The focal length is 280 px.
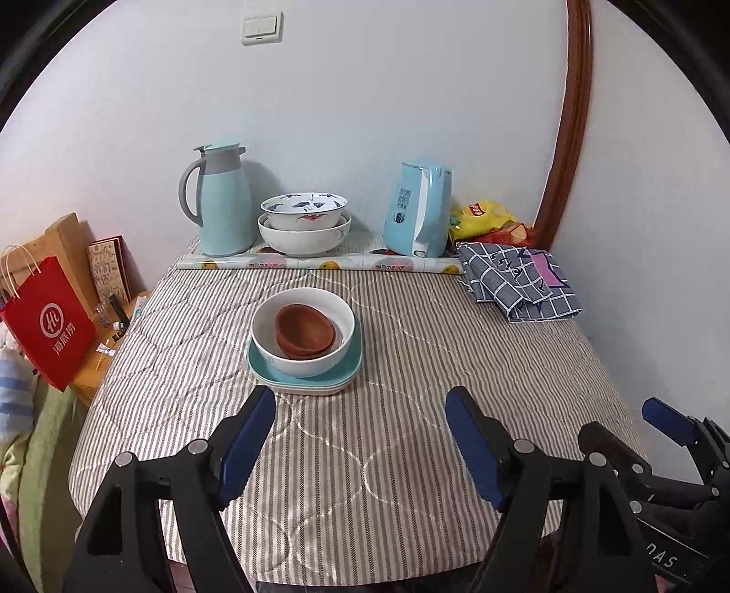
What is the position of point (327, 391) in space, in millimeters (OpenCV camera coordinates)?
(-39, 87, 317)

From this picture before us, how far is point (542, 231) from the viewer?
69.1cm

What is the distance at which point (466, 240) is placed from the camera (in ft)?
2.025

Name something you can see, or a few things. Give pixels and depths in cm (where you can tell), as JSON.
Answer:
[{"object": "teal thermos jug", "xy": [224, 201], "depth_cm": 47.7}, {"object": "striped tablecloth", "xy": [411, 456], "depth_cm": 28.1}, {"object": "rolled printed mat", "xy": [320, 263], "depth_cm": 52.2}, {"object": "patterned bowl", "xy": [304, 212]}, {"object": "larger white bowl", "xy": [304, 240], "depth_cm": 48.8}, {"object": "red paper bag", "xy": [50, 324]}]

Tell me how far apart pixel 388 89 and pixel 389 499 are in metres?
0.731

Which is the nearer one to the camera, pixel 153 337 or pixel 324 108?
pixel 153 337

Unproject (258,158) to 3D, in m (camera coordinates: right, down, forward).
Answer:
(-0.236, -0.368, 0.545)

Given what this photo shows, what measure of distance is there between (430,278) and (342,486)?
0.421 meters

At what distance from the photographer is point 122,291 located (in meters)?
0.627

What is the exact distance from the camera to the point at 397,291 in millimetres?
504

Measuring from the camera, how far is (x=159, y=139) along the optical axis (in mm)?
452

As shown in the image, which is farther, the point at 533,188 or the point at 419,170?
the point at 533,188

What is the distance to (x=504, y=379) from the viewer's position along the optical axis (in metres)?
0.372

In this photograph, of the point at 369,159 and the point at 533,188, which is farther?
the point at 533,188

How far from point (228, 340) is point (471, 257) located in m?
0.455

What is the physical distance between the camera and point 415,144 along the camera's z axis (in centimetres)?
56.1

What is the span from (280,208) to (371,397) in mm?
464

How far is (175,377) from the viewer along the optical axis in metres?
0.321
